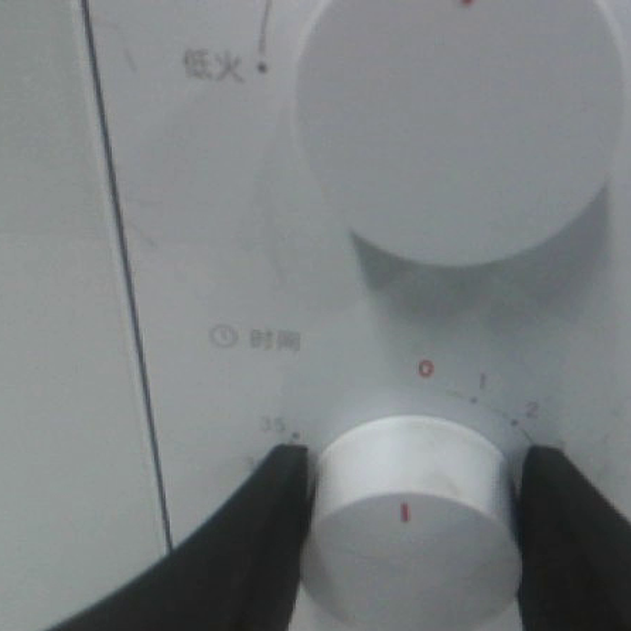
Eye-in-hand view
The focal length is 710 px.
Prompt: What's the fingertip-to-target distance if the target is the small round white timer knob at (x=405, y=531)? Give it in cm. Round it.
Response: ~1 cm

